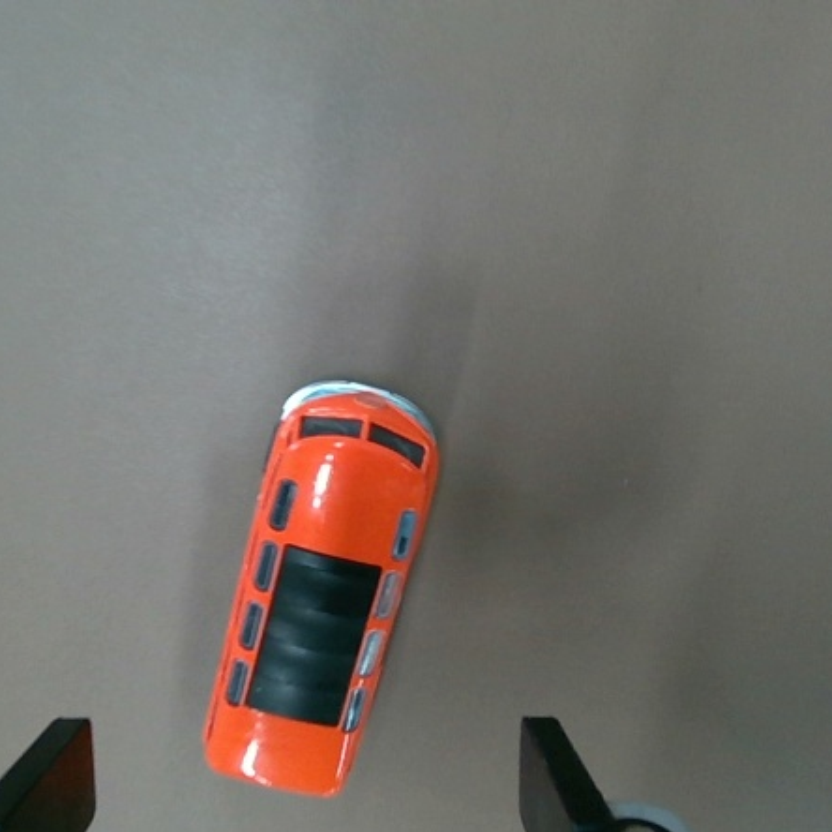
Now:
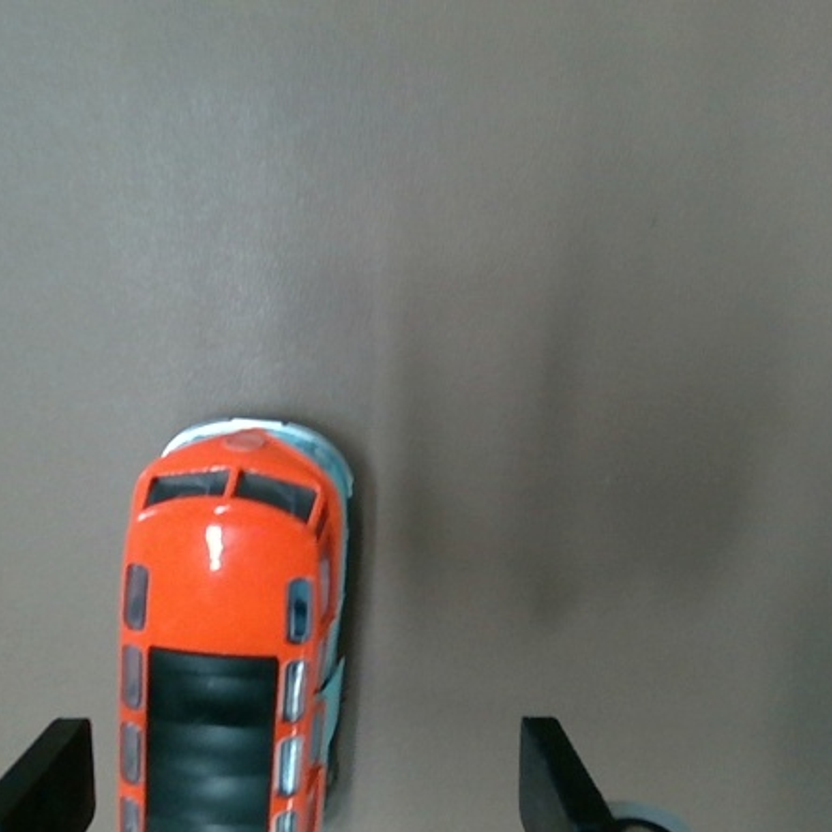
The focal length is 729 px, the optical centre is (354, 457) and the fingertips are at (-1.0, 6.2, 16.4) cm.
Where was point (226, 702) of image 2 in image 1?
[334, 596]
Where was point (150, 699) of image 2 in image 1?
[277, 585]
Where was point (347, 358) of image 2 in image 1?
[444, 349]
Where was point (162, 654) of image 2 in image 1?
[294, 552]
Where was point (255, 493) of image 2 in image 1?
[382, 441]
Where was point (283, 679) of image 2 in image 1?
[382, 584]
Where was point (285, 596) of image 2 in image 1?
[397, 522]
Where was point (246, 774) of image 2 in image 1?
[338, 653]
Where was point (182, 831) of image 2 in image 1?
[279, 690]
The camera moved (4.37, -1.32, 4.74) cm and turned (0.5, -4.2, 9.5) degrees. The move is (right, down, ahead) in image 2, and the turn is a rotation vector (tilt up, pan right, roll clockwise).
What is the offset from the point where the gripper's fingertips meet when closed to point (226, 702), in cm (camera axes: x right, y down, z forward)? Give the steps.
Same point in image 1: (334, 596)
Lens distortion: small
Without the rotation = (334, 596) rotated by (-0.5, 4.2, -9.5) degrees = (411, 600)
Disparity in x = 411 - 226 = 185 px
Pixels from centre = 411 - 354 = 57 px
Depth = (focal length * move right - pixels from centre * move ahead) / disparity = (729 * 4.37 - 57 * 4.74) / 185 = (3185.73 - 270.18) / 185 = 2915.55 / 185 = 15.8 cm
Right of the camera = (x - centre x) * depth / focal length = (226 - 354) * 15.8 / 729 = -2.8 cm
Down from the camera = (y - centre y) * depth / focal length = (702 - 457) * 15.8 / 729 = 5.3 cm
From the fingertips = (right, down, depth) - fingertips = (-2.8, 5.3, 15.8) - (-1.0, 6.2, 16.4) = (-1.8, -0.9, -0.6) cm
If I closed now, would that point be between the fingertips? yes
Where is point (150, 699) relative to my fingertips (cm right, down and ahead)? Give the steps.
Same point in image 1: (277, 585)
Lens distortion: small
Without the rotation = (277, 585) rotated by (-0.5, 4.2, -9.5) degrees = (353, 598)
Disparity in x = 353 - 150 = 203 px
Pixels from centre = 353 - 354 = -1 px
Depth = (focal length * move right - pixels from centre * move ahead) / disparity = (729 * 4.37 - (-1) * 4.74) / 203 = (3185.73 - (-4.74)) / 203 = 3190.47 / 203 = 15.7 cm
Right of the camera = (x - centre x) * depth / focal length = (150 - 354) * 15.7 / 729 = -4.4 cm
Down from the camera = (y - centre y) * depth / focal length = (699 - 457) * 15.7 / 729 = 5.2 cm
From the fingertips = (right, down, depth) - fingertips = (-4.4, 5.2, 15.7) - (-1.0, 6.2, 16.4) = (-3.4, -1.0, -0.7) cm
If I closed now, would that point be between the fingertips? maybe
